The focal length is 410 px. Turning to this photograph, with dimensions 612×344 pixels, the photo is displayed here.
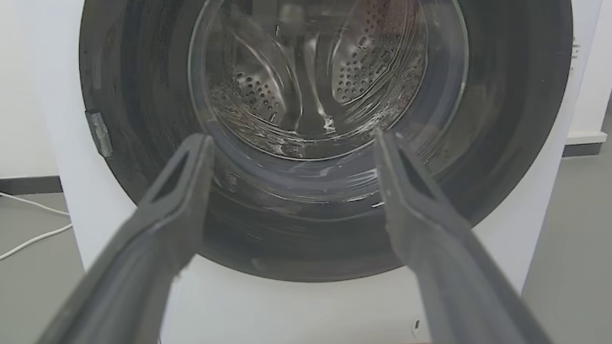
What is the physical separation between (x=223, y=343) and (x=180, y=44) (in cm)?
43.7

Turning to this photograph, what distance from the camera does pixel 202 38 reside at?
1.355ft

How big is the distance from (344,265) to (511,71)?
292mm

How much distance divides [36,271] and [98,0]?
75.4 cm

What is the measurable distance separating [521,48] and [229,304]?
18.84 inches

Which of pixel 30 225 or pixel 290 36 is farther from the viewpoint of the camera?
pixel 30 225

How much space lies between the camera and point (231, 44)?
43.6 cm

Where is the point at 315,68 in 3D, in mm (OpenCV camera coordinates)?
(10, -122, 480)

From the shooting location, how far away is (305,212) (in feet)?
1.674

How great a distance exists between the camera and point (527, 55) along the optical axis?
0.412m

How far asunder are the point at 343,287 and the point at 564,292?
0.506 metres

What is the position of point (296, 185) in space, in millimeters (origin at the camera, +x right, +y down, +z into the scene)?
(-12, 16, 526)

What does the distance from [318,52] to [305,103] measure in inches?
2.58

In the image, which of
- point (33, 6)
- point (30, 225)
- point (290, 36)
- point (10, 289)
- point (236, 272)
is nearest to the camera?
point (33, 6)

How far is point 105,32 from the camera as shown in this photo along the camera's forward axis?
0.355 m

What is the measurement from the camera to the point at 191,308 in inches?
22.96

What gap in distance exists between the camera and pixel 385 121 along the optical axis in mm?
526

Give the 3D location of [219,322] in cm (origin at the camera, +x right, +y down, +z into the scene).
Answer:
(-12.1, 20.8, 60.4)

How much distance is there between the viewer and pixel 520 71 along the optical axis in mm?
422

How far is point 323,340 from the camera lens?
0.651 m

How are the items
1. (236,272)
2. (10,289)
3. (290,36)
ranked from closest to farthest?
(290,36) → (236,272) → (10,289)

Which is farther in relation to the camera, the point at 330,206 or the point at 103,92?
the point at 330,206

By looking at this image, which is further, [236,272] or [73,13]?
[236,272]
